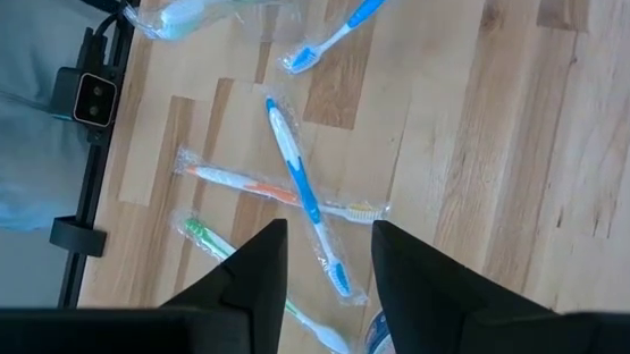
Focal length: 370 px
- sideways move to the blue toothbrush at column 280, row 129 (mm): 24 to the left
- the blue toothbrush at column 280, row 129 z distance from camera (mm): 330
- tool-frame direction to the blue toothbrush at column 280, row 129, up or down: down
